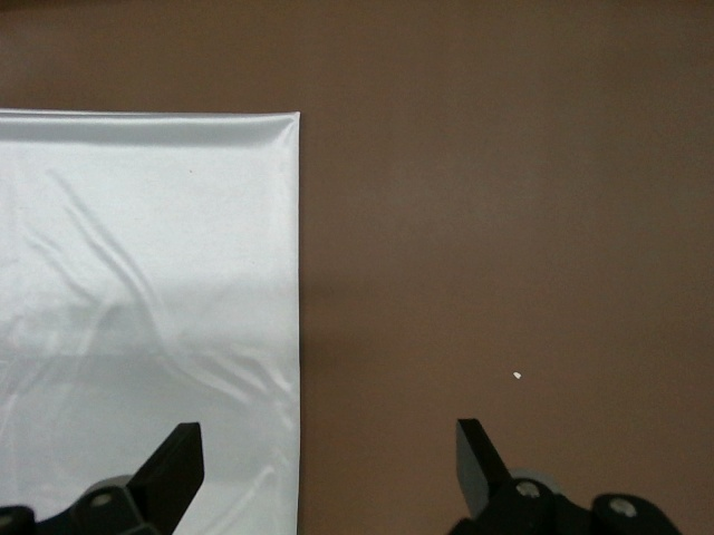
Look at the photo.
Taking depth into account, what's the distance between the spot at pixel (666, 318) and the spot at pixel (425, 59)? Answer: approximately 48.1 cm
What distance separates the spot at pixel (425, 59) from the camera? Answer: approximately 56.8 cm
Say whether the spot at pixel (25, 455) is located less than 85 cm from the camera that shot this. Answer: yes
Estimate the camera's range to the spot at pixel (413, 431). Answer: approximately 60.7 cm
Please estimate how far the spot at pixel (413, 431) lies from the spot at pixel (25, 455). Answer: approximately 55.9 cm
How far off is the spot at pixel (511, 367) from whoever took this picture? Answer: approximately 59.7 cm
